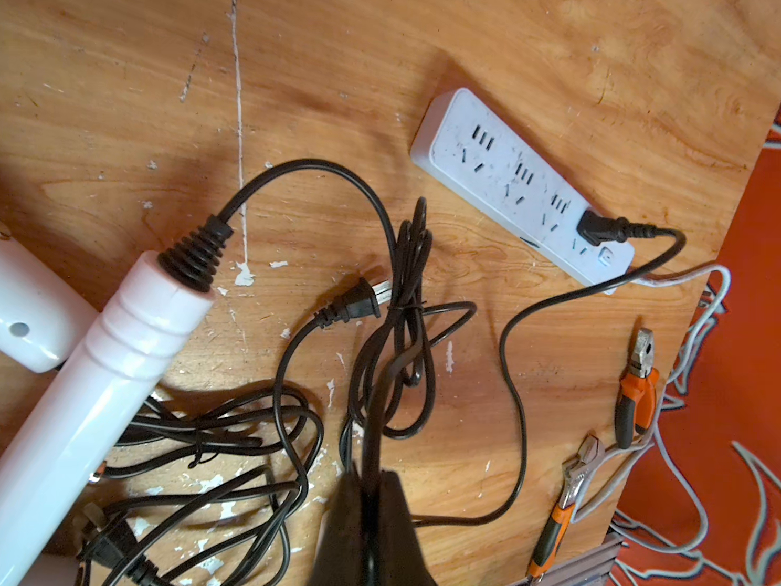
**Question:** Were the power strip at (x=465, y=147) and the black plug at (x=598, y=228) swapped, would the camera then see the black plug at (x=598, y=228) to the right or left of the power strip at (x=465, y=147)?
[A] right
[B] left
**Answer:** B

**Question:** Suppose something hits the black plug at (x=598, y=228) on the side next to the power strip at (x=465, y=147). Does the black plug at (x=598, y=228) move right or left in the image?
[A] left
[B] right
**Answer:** B

